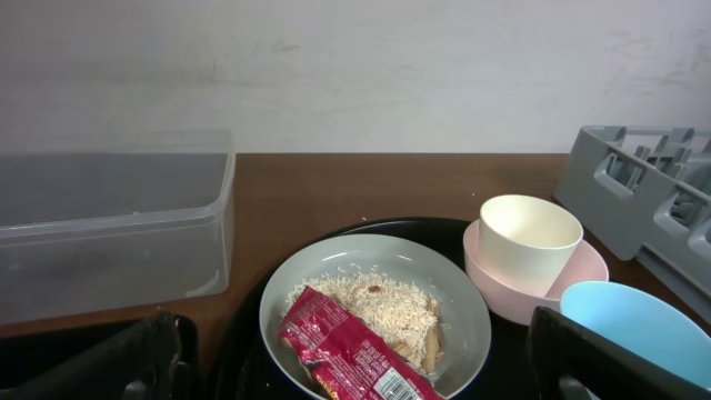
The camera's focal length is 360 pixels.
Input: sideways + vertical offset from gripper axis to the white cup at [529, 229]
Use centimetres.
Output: Right: 15.4 centimetres and down: 9.1 centimetres.
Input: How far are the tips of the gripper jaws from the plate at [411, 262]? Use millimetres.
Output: 274 millimetres.
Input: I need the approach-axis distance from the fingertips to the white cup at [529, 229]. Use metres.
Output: 0.205 metres.
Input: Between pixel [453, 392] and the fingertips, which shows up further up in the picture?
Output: The fingertips.
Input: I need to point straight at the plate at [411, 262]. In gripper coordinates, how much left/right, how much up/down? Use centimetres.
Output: Right: 5.6 centimetres and down: 14.3 centimetres.
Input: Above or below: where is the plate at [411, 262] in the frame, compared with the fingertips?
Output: Above.
